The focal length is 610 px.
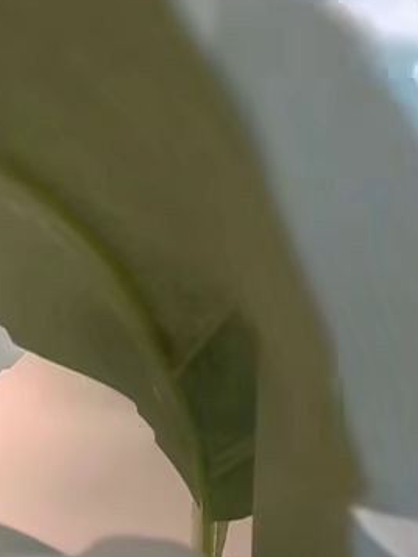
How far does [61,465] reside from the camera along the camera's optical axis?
187 millimetres

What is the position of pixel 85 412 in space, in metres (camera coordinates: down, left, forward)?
(0.042, 0.039, 0.191)

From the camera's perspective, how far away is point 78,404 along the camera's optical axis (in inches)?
7.53

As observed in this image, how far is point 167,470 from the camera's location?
192 millimetres

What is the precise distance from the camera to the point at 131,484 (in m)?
0.189

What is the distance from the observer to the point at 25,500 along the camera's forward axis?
18.3 centimetres

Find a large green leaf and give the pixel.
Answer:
[74, 247]

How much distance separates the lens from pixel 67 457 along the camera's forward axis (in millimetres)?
188

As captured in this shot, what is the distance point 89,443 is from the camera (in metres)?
0.189

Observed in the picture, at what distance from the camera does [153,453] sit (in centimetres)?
19.2
